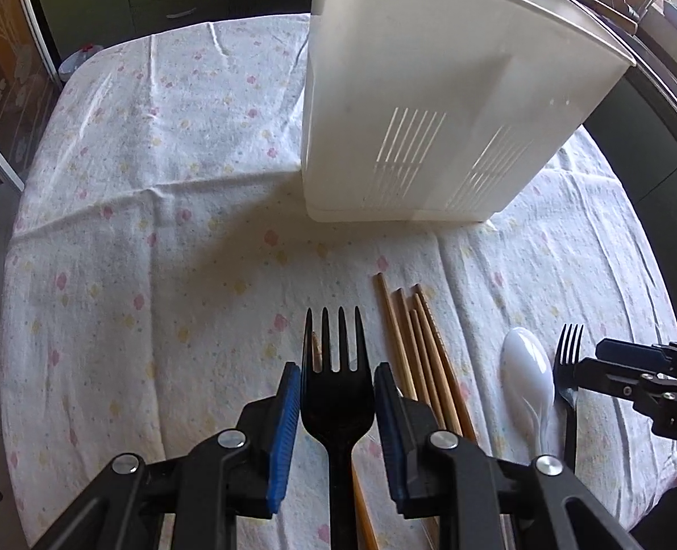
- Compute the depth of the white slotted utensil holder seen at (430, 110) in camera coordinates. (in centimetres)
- Close to 13.2 cm.
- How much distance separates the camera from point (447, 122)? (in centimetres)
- Maybe 13.8 cm.
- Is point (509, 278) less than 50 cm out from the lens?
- Yes
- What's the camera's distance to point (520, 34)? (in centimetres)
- Depth: 9.1 cm.
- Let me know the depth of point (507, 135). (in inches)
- That's 5.7 in.
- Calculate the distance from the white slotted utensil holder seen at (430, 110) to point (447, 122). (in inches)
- That's roughly 0.5 in.
